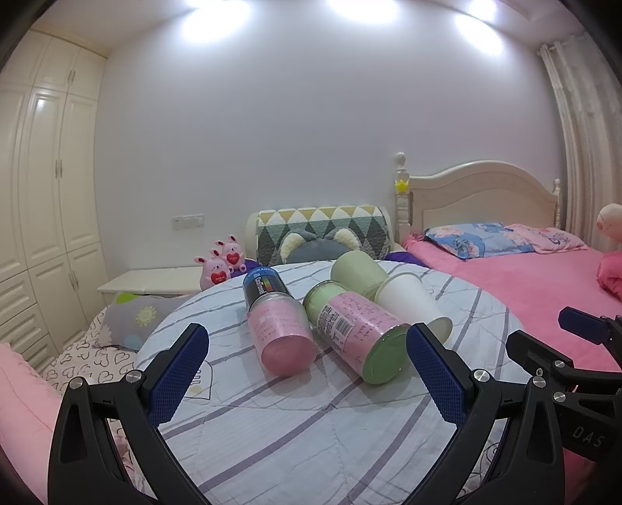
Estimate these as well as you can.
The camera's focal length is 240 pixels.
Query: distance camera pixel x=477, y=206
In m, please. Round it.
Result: 1.3 m
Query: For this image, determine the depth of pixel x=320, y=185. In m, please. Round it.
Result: 1.3 m
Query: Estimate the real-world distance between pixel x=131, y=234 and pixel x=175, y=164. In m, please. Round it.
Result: 0.6 m
